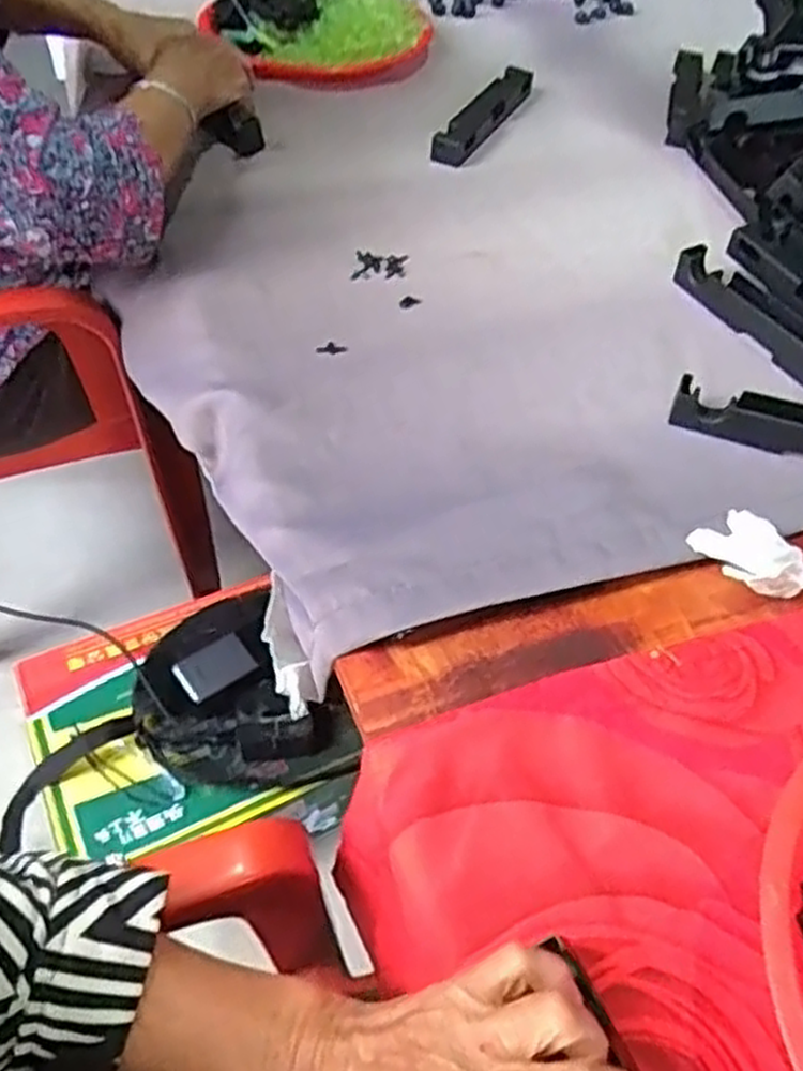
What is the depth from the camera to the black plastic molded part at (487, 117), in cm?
85.5
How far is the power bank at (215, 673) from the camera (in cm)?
89.0
